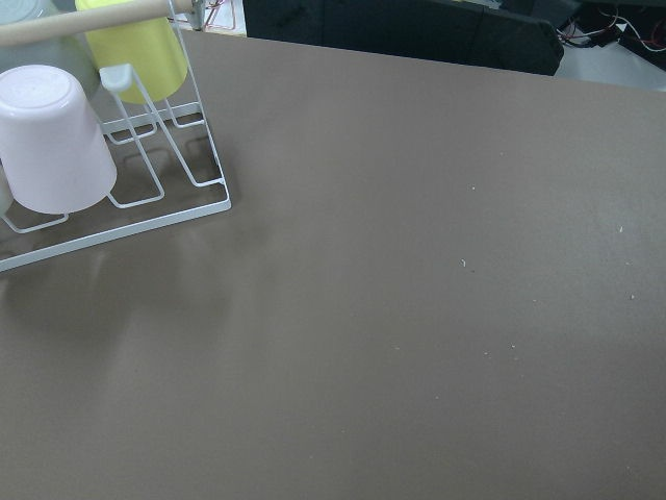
Query: How far is the spot at pixel 10,71 from me, looking through this camera? Tell me briefly.
Result: About 317 millimeters from the camera.
Query: Give me the depth of the spot at pixel 574,24. Tell me briefly.
Result: Roughly 734 millimeters from the viewpoint.
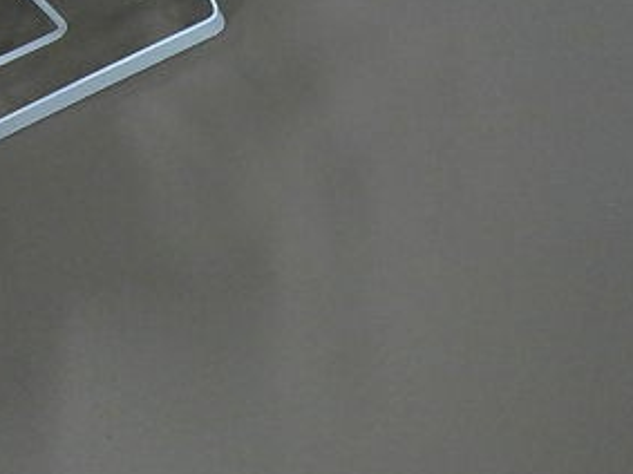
Query: How far is the spot at pixel 271,79 from me, looking through this camera? Tell me briefly.
Result: About 421 millimeters from the camera.
Query: Give me the depth of the spot at pixel 70,439. Tell me briefly.
Result: Roughly 405 millimeters from the viewpoint.
